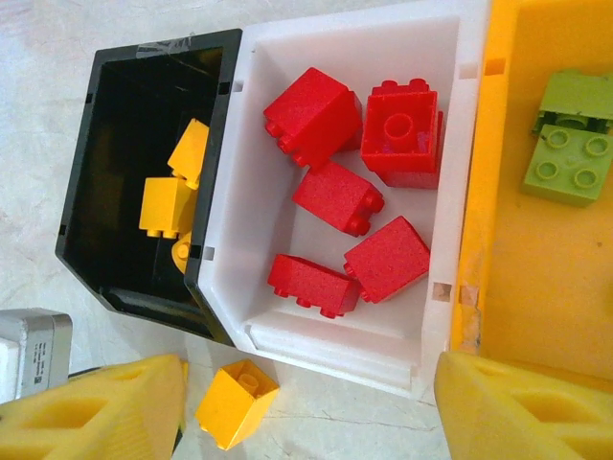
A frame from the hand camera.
Prompt: If this image were rotated 180 degrees, on which side of the red lego at column 390, row 259 would the lime square studded brick at column 571, row 158 be, right or left?
A) left
B) right
Response: A

Prompt: If the lime square studded brick at column 571, row 158 were nudged slightly to the left in the image, would the gap between it and the red lego at column 390, row 259 in the photo shrink?
A) no
B) yes
Response: B

